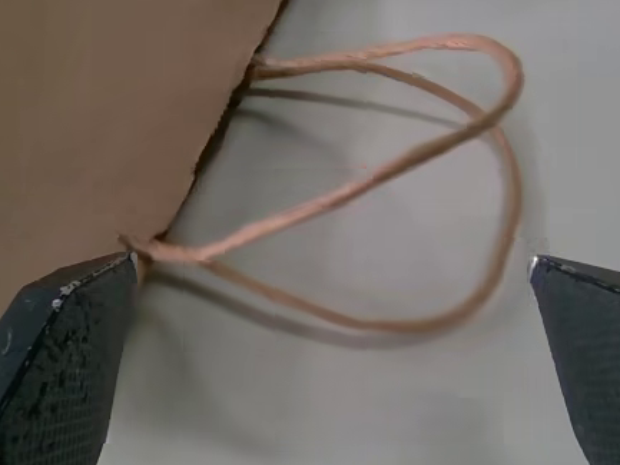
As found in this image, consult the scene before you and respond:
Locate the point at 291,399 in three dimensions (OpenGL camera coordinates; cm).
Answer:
(-0.5, -4.1, -13.7)

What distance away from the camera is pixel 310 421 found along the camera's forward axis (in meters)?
0.133

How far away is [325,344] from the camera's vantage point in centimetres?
14.3

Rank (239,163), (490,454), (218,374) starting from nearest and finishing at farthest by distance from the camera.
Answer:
(490,454) < (218,374) < (239,163)

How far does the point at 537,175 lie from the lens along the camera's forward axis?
0.516 ft

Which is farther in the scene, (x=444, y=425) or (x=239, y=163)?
(x=239, y=163)

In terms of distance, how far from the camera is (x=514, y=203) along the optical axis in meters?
0.154

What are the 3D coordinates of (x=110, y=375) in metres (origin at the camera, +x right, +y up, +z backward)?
(-0.030, -0.022, -0.084)

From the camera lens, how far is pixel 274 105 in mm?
195

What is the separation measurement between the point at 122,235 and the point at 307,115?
7.3cm

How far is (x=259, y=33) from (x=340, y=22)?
3.1 centimetres

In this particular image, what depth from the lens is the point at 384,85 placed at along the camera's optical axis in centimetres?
18.7

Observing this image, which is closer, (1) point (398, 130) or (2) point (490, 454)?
(2) point (490, 454)

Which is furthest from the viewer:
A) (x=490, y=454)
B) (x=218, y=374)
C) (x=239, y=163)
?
(x=239, y=163)

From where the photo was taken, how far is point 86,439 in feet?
0.240

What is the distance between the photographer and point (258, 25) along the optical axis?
7.99 inches

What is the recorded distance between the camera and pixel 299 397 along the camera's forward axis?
5.40 inches

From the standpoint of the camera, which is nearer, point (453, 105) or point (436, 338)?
point (436, 338)

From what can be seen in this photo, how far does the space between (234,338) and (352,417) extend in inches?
1.48

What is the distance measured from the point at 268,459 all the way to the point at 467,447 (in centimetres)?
4.4

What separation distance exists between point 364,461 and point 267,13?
157 mm

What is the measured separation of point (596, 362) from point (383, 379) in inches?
2.33

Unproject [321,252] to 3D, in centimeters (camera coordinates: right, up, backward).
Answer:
(0.3, -0.6, -15.7)
